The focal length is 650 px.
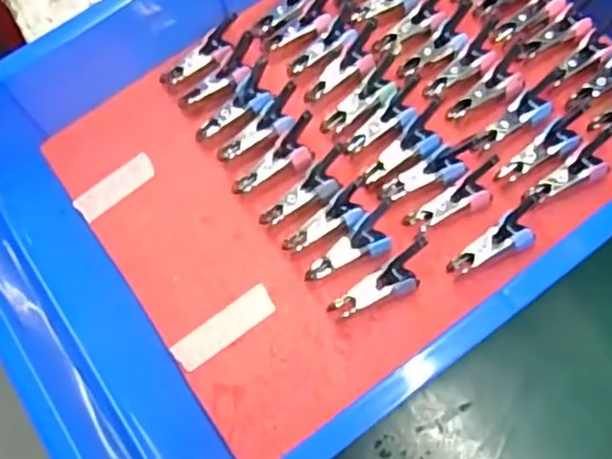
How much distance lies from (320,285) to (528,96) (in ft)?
0.585

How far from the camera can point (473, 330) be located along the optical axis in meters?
0.319

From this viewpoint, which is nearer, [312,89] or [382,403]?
[382,403]

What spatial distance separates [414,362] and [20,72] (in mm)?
288

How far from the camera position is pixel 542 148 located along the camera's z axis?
39.8 cm

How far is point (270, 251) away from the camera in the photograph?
0.402 meters

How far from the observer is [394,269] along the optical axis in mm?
384

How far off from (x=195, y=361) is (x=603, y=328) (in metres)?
0.245

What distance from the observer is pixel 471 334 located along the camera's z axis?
1.047ft

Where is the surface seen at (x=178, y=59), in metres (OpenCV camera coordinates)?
(-0.088, -0.118, 0.447)

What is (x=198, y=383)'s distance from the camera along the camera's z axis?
0.379 meters

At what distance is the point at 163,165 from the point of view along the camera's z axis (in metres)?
0.429

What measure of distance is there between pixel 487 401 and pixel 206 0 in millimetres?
314

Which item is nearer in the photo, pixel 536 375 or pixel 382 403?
pixel 382 403

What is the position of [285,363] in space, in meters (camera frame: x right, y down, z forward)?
(-0.012, 0.077, 0.383)

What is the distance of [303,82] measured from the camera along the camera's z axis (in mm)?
430

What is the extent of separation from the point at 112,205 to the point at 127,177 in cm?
2.2

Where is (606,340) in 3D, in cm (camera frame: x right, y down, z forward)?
(18.1, 6.6, 39.3)

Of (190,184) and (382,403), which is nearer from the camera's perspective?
(382,403)

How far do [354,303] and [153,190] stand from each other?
152mm

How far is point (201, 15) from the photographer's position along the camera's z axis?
1.466 feet

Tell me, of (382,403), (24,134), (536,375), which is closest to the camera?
(382,403)

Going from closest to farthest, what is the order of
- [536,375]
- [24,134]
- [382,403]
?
[382,403] → [536,375] → [24,134]
